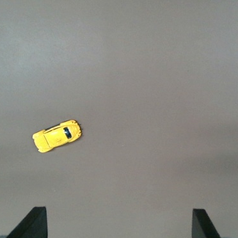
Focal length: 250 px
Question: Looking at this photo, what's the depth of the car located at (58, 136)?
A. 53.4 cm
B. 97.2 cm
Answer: A

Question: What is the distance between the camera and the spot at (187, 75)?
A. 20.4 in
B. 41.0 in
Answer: A

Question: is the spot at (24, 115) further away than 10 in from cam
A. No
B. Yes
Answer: B

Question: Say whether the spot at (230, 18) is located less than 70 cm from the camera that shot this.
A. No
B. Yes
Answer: B

